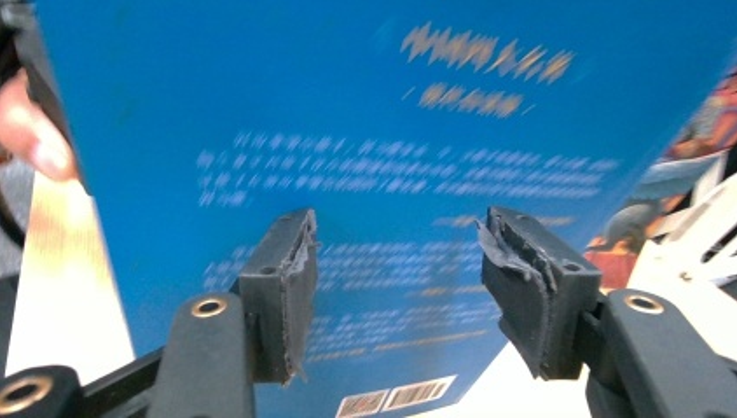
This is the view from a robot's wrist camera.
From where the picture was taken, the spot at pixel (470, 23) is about 9 cm away.
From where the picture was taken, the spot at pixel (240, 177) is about 10 cm away.
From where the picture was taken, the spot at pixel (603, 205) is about 15 cm away.
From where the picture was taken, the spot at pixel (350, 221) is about 12 cm away.
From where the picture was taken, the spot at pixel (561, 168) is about 13 cm away.
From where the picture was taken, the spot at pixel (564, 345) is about 7 cm away.
